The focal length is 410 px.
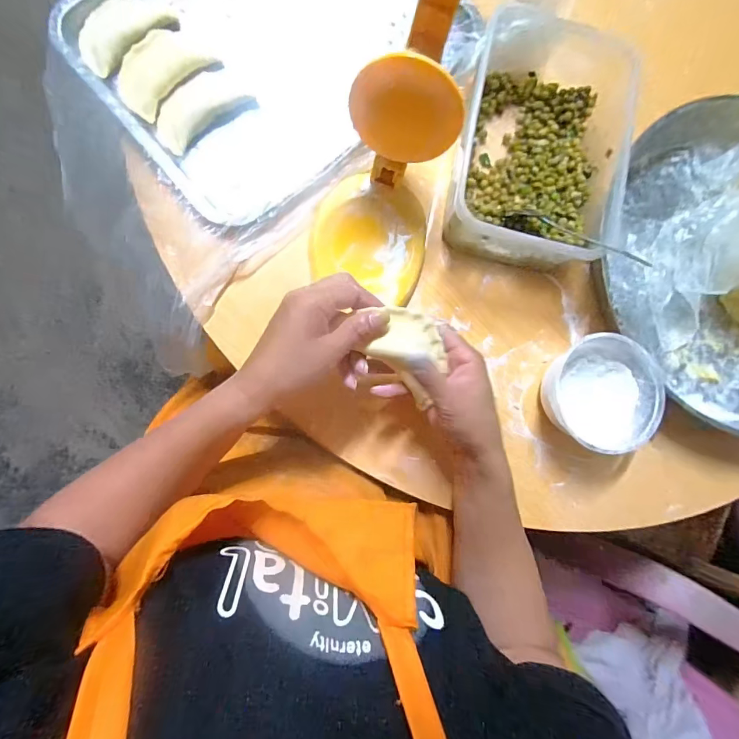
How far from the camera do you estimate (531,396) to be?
0.45 meters

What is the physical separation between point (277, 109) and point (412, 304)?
277 mm

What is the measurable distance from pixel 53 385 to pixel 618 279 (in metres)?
1.25

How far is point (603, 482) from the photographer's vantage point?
45.7cm

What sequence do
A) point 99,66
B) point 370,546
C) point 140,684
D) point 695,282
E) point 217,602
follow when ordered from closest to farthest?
point 140,684, point 217,602, point 370,546, point 99,66, point 695,282

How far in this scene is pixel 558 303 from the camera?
0.47 m

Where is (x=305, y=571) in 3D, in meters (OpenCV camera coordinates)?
(-0.041, 0.131, 0.266)

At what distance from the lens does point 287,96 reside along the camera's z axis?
46.6cm

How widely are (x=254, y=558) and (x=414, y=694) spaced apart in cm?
11.7

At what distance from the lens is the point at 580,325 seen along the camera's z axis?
460mm

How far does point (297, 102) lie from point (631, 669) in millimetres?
1128

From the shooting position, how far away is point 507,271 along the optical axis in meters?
0.46

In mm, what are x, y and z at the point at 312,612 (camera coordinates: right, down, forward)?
(-33, 141, 239)

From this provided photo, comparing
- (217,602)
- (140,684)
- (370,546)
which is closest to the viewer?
(140,684)

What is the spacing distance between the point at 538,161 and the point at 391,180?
17.9cm

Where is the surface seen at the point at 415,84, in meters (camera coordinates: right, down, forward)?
(0.037, -0.231, 0.326)

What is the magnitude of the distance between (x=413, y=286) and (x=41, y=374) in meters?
1.09

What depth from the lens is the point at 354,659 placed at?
221 mm

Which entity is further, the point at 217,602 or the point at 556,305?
the point at 556,305

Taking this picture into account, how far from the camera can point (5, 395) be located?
1.04 m

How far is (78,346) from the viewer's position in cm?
105.3

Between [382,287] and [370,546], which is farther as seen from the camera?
[382,287]

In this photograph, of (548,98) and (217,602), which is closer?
(217,602)
